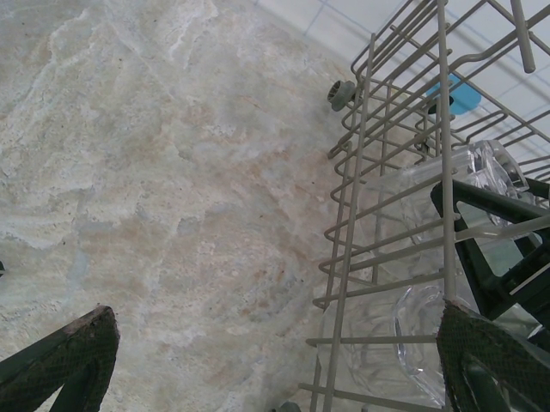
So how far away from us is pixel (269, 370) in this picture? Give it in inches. 10.2 inches
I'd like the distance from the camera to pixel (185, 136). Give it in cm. 30.1 centimeters
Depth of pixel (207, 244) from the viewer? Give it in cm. 27.5 centimeters
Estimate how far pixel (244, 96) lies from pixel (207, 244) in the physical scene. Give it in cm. 16.5 centimeters
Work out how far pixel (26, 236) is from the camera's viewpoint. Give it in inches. 8.7 inches
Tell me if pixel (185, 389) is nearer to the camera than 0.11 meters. no
